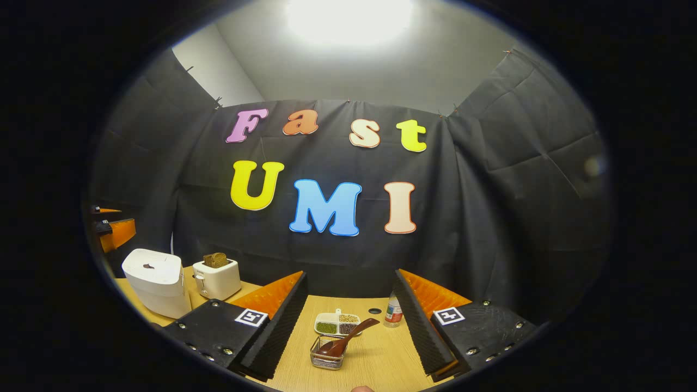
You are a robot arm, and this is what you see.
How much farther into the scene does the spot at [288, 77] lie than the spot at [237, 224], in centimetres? 96.0 centimeters
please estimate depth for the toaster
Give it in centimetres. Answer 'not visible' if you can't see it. 44.7 centimeters
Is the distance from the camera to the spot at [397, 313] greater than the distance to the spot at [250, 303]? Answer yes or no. Yes
